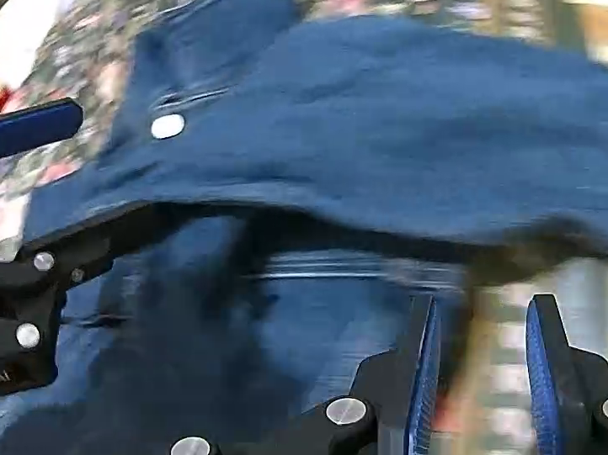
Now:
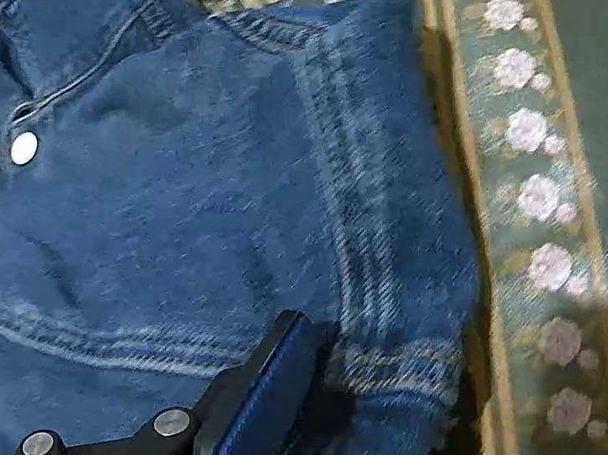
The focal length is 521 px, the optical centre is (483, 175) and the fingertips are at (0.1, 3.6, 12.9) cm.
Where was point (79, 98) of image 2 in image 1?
[228, 99]
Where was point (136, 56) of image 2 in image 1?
[281, 82]
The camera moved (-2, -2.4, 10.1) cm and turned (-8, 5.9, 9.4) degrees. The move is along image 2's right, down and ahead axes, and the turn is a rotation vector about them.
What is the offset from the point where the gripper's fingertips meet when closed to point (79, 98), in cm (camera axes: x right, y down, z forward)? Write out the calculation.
Same point in image 1: (228, 99)
Lens distortion: too large to triangulate
Estimated depth ≈ 19.1 cm
Right of the camera ≈ -19.3 cm
Down from the camera ≈ -3.6 cm
Offset = (right, down, depth) - fingertips = (-19.3, -3.6, 19.1) - (0.1, 3.6, 12.9) = (-19.4, -7.2, 6.2) cm
Between the fingers? no
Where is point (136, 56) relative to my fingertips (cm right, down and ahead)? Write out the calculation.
Same point in image 1: (281, 82)
Lens distortion: too large to triangulate
Estimated depth ≈ 17.9 cm
Right of the camera ≈ -14.6 cm
Down from the camera ≈ -5.0 cm
Offset = (right, down, depth) - fingertips = (-14.6, -5.0, 17.9) - (0.1, 3.6, 12.9) = (-14.7, -8.6, 5.0) cm
Between the fingers? no
